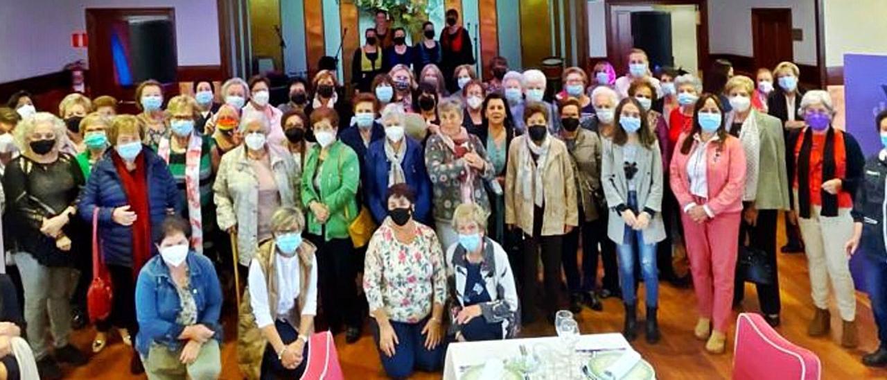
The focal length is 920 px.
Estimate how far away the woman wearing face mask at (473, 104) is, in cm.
593.8
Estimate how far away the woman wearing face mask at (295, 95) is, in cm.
680.1
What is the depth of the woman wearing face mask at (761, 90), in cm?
669.5
